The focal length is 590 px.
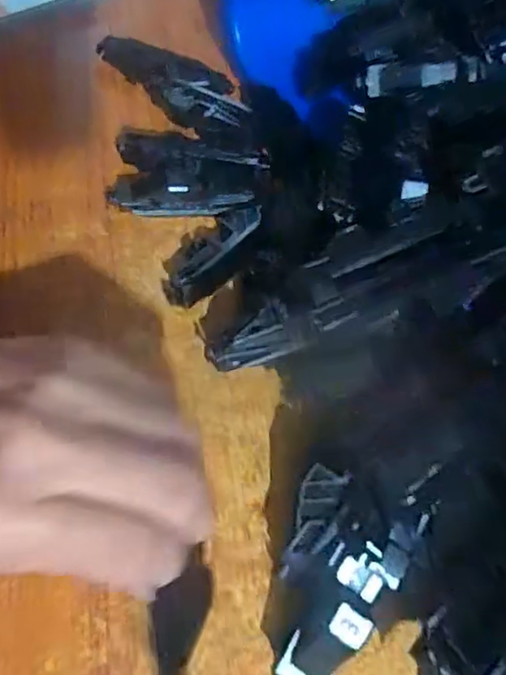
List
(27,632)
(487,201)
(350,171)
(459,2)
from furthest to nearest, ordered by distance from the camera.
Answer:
(459,2) → (350,171) → (487,201) → (27,632)

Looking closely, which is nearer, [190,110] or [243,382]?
[243,382]

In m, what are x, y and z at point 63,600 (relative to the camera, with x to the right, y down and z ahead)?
(-0.063, 0.084, 0.208)

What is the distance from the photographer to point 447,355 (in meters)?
0.232

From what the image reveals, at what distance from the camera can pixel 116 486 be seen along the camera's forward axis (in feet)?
0.536

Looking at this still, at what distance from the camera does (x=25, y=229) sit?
0.869 feet

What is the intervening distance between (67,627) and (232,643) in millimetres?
55

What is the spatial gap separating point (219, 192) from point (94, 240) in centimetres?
6.7

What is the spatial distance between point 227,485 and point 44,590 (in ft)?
0.241

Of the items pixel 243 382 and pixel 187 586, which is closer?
pixel 187 586

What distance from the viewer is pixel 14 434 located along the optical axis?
15.5cm

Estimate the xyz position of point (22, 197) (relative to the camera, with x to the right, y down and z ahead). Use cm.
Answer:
(-11.2, -6.8, 27.0)

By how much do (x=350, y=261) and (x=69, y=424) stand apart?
136 millimetres

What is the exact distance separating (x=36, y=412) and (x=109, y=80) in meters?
0.233

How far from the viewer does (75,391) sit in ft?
0.555

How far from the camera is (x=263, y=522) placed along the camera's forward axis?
9.41 inches

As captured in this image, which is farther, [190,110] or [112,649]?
[190,110]

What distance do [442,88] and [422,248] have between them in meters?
0.093

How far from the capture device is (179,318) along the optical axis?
0.866ft

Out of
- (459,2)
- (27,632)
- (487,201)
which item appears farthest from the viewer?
(459,2)

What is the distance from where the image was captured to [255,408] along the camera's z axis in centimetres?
25.6

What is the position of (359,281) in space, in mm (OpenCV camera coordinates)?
(41, -24, 246)

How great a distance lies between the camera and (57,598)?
0.208 m
